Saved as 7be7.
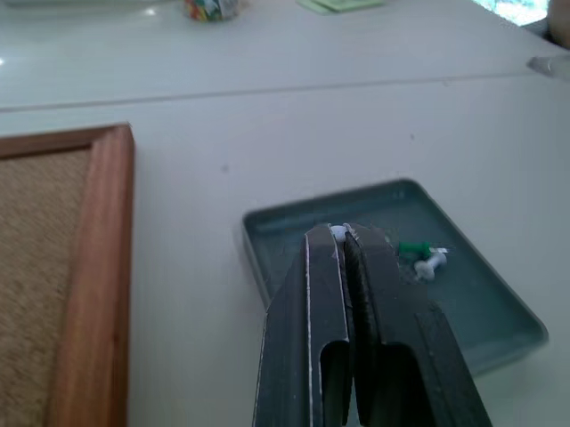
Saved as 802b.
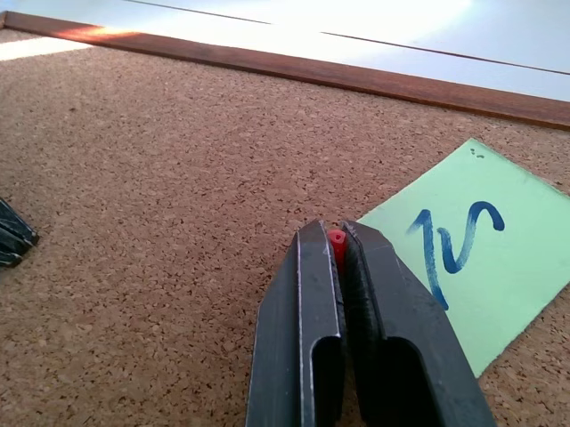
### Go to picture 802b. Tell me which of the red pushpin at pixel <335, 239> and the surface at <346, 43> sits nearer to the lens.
red pushpin at pixel <335, 239>

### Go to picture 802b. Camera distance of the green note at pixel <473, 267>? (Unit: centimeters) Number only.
10.2

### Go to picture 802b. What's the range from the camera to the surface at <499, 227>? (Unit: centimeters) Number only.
11.1

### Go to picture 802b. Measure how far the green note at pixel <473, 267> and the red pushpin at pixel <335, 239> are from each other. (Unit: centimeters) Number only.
4.5

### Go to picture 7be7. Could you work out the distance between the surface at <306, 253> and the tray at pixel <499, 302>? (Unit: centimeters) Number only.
11.2

